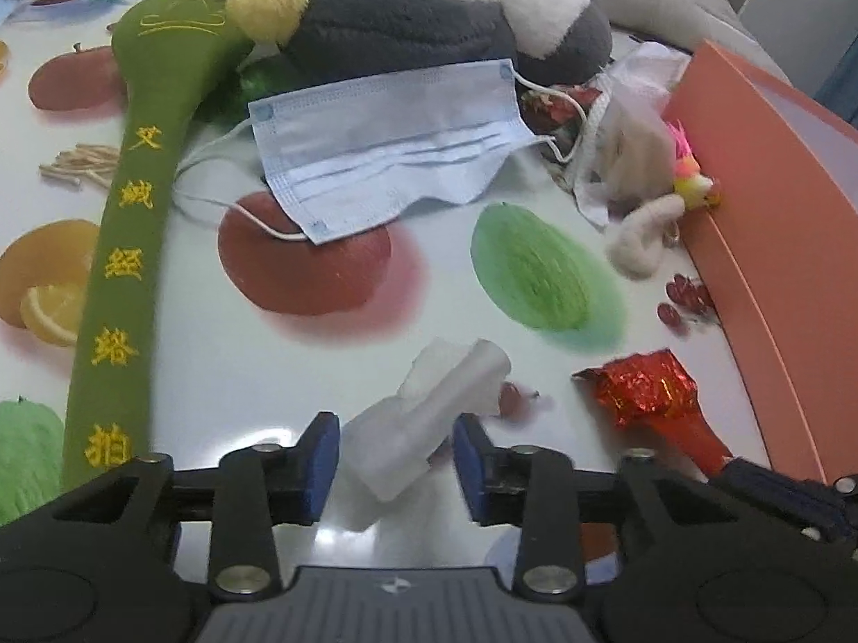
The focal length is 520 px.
Input: A list sorted from nearest to farthest from the camera puts the crumpled white tissue wad before the pale blue pleated face mask. Is that order wrong or correct?
A) wrong
B) correct
Output: B)
Input: To make the translucent drawstring pouch bump the pale blue pleated face mask by a sideways shove, should the shove go leftward or rightward, as the camera sees it?
A) rightward
B) leftward
Output: B)
Input: Which horizontal direction in the camera image points from the translucent drawstring pouch toward the pale blue pleated face mask: left or right?
A) left
B) right
Output: A)
